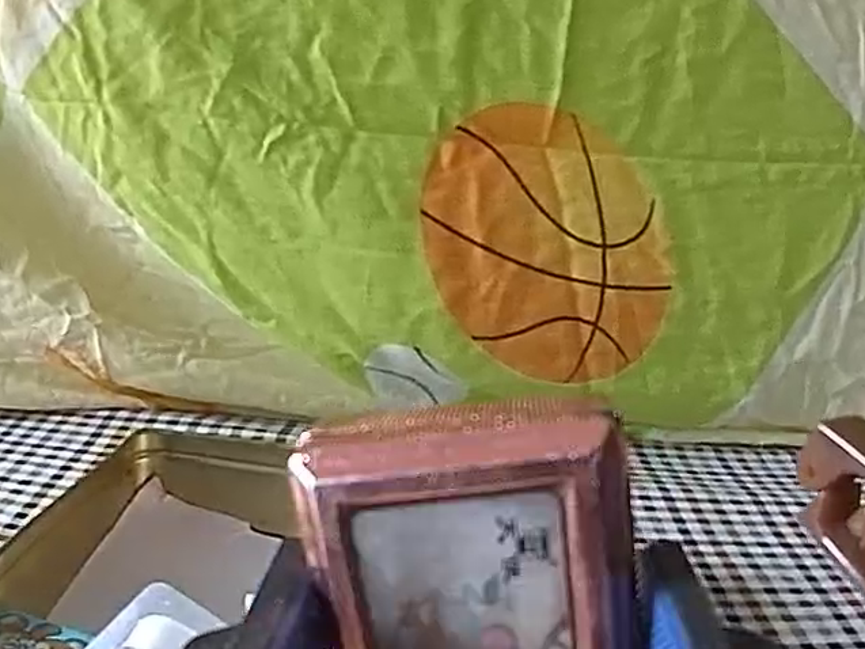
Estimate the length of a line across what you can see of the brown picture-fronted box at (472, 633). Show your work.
Actual size ≈ 3.9 cm
Edge pixels: (342, 644), (634, 620)
Size in pixels = √((634 - 342)² + (644 - 620)²) = 293 px
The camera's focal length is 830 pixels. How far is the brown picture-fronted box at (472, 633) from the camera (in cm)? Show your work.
Depth = focal length · actual size / size in pixels = 830 · 3.9 / 293 = 11.0 cm
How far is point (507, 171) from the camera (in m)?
0.45
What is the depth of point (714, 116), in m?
0.47
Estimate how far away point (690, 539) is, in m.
0.42
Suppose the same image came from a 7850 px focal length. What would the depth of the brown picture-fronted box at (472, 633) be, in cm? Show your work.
Depth = focal length · actual size / size in pixels = 7850 · 3.9 / 293 = 104.5 cm
